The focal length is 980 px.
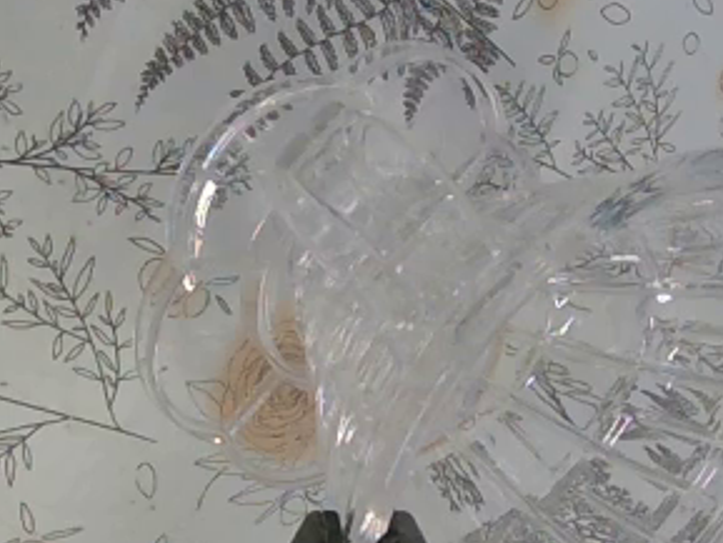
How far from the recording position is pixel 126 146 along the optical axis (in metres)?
0.215

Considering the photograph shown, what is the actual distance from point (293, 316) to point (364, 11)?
0.074 meters

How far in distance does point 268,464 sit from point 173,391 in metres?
0.039

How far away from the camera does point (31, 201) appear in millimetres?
208

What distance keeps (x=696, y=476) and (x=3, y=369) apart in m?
0.157

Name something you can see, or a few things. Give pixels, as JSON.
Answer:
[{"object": "clear ribbed glass dripper", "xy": [556, 354]}]

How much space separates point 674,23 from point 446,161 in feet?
0.265

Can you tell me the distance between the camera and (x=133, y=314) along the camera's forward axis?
0.229m

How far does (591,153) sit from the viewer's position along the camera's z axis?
28.5 cm

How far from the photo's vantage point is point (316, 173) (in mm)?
240

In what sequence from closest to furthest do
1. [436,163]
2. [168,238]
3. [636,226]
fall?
[636,226]
[168,238]
[436,163]

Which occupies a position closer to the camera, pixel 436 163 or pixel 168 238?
pixel 168 238

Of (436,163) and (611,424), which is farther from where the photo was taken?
(436,163)

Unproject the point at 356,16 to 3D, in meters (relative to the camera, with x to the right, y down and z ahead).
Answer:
(-0.001, -0.057, 0.233)

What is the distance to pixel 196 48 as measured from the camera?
0.708 feet

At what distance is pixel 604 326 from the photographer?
21.2 centimetres

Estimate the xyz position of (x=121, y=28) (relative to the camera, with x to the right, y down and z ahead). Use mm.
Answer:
(-49, -48, 206)

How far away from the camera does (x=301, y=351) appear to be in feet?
0.831
